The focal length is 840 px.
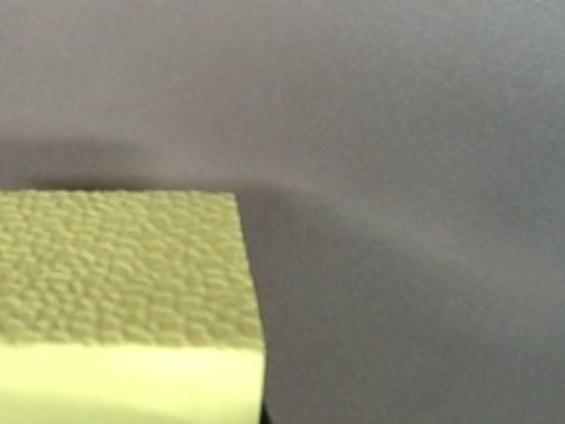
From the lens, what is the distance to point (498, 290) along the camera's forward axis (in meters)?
0.220

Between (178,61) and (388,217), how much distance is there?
0.207 ft

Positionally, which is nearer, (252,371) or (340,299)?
(252,371)

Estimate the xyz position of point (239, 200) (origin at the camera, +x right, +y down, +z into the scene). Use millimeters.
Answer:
(-11, -3, 206)

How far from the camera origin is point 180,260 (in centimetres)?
14.1

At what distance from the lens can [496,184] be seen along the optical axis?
211 mm

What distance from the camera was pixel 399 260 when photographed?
0.705 ft

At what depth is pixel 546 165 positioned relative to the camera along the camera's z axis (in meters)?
0.211

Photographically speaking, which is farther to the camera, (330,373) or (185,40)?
(330,373)

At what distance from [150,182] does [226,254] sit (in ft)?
0.208

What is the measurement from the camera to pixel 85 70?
193 millimetres

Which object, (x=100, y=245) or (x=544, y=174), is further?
(x=544, y=174)

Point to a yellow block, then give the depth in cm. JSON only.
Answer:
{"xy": [50, 416], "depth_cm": 11.8}

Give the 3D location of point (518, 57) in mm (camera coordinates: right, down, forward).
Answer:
(53, -36, 202)

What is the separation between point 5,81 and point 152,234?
69mm

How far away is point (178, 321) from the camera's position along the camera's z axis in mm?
123

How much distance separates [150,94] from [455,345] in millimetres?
98

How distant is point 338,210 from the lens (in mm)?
210
